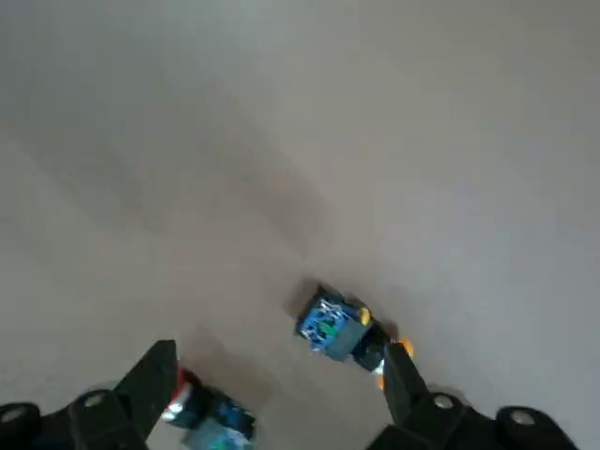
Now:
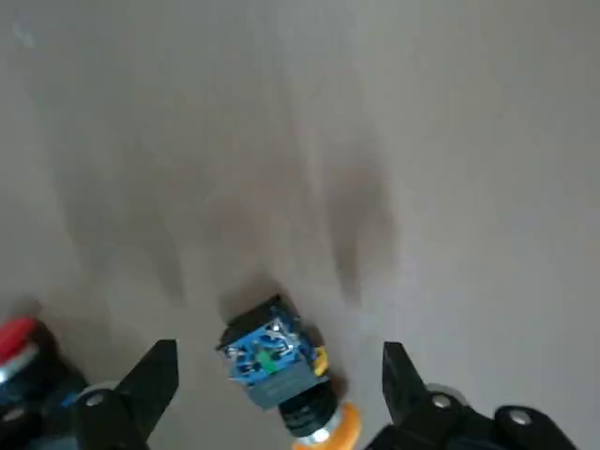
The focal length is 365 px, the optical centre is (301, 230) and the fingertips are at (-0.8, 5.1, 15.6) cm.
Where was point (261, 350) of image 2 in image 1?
[321, 323]
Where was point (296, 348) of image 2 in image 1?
[342, 312]
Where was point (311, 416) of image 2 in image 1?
[374, 354]
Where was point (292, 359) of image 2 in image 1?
[343, 321]
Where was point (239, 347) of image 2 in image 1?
[307, 327]
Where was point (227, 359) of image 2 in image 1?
[304, 339]
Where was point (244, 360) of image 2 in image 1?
[314, 334]
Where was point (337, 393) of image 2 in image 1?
[390, 334]
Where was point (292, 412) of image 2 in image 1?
[360, 357]
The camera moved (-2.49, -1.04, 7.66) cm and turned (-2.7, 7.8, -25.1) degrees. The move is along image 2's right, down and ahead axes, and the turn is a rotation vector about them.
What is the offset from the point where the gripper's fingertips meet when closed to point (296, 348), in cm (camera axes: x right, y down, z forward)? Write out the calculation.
Match in image 1: (342, 312)
Lens distortion: small
With the camera's turn undone = (342, 312) rotated by (2.7, -7.8, 25.1) degrees = (259, 294)
Disparity in y = 294 - 348 = -54 px
Pixels from centre = 294 - 230 = 64 px
Depth = (focal length * move down - pixels from centre * move ahead) / disparity = (365 * (-1.04) - 64 * 7.66) / (-54) = (-379.6 - 490.24) / (-54) = -869.84 / (-54) = 16.1 cm
Right of the camera = (x - centre x) * depth / focal length = (296 - 301) * 16.1 / 365 = -0.2 cm
Down from the camera = (y - centre y) * depth / focal length = (348 - 230) * 16.1 / 365 = 5.2 cm
From the fingertips = (right, down, depth) - fingertips = (-0.2, 5.2, 16.1) - (-0.8, 5.1, 15.6) = (0.6, 0.1, 0.5) cm
Between the fingers? yes
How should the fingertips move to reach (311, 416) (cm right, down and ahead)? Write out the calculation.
Match in image 1: (374, 354)
Lens distortion: small
With the camera's turn undone = (374, 354) rotated by (2.7, -7.8, 25.1) degrees = (270, 343)
Disparity in y = 343 - 416 = -73 px
Pixels from centre = 343 - 230 = 113 px
Depth = (focal length * move down - pixels from centre * move ahead) / disparity = (365 * (-1.04) - 113 * 7.66) / (-73) = (-379.6 - 865.58) / (-73) = -1245.18 / (-73) = 17.1 cm
Right of the camera = (x - centre x) * depth / focal length = (311 - 301) * 17.1 / 365 = 0.5 cm
Down from the camera = (y - centre y) * depth / focal length = (416 - 230) * 17.1 / 365 = 8.7 cm
From the fingertips = (right, down, depth) - fingertips = (0.5, 8.7, 17.1) - (-0.8, 5.1, 15.6) = (1.3, 3.6, 1.5) cm
Between the fingers? no
